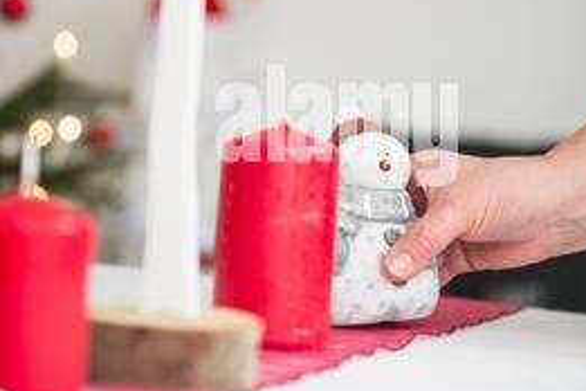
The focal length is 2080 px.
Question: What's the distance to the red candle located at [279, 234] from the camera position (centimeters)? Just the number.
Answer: 118.1

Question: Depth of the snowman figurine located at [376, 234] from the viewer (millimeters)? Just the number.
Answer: 1289

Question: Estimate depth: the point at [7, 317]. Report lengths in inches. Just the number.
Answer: 38.4

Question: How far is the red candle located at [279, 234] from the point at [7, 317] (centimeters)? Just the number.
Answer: 24.0

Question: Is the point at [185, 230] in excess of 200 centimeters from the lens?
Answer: no

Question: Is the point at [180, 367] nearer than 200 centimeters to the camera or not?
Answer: yes

